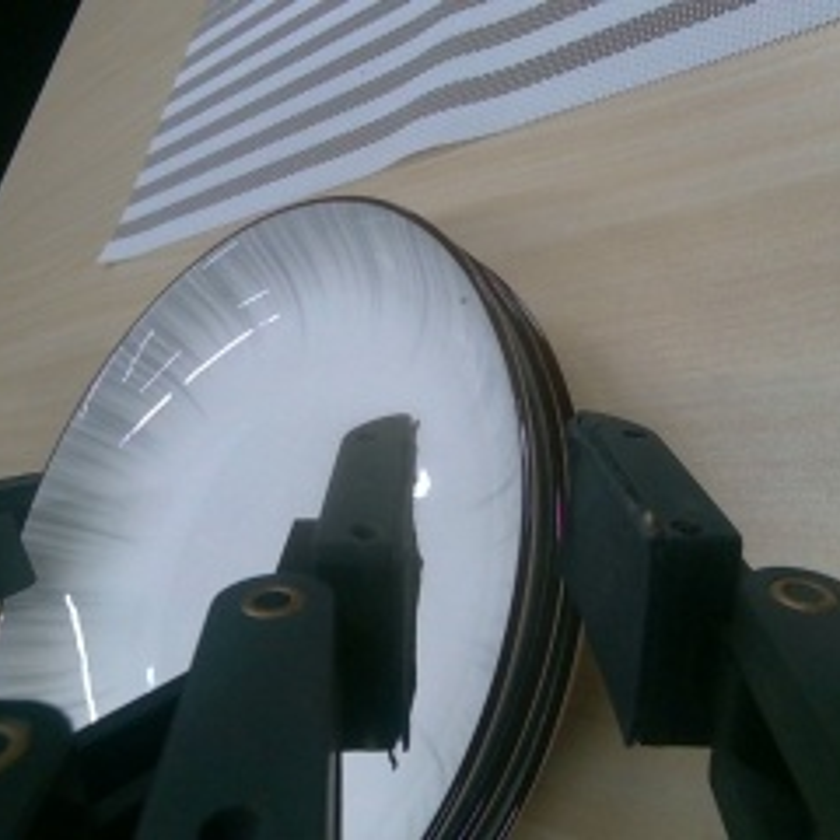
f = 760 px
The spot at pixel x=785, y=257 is 0.0 cm above the table.
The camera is 15.2 cm above the table.
